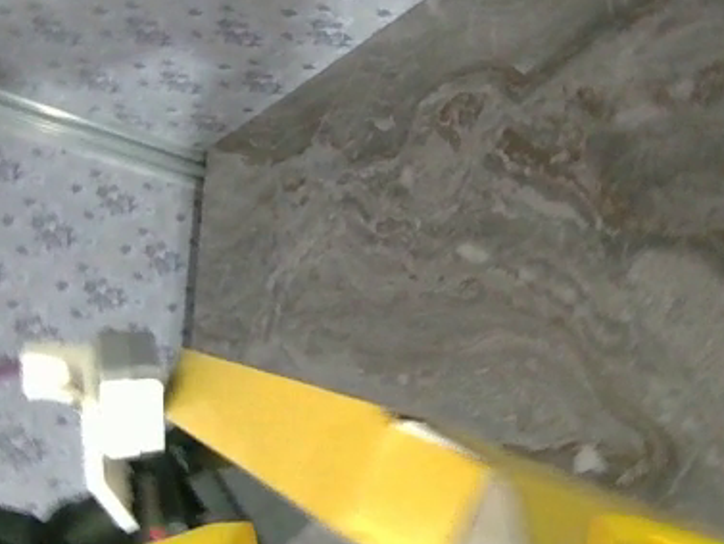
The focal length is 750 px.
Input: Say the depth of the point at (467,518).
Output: ~13.8 cm
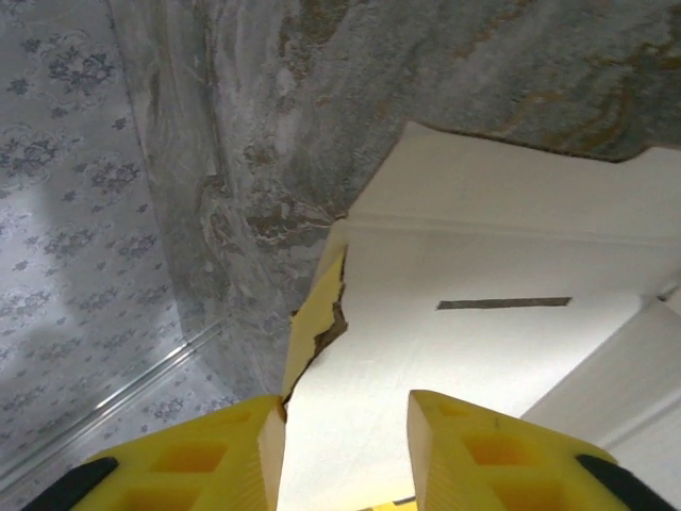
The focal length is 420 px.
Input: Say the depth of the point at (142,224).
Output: ~49.7 cm
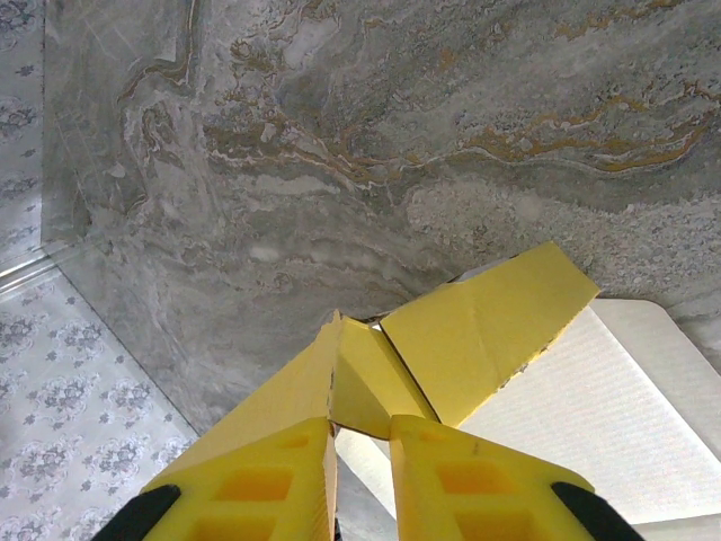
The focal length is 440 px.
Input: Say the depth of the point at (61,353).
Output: ~63.4 cm
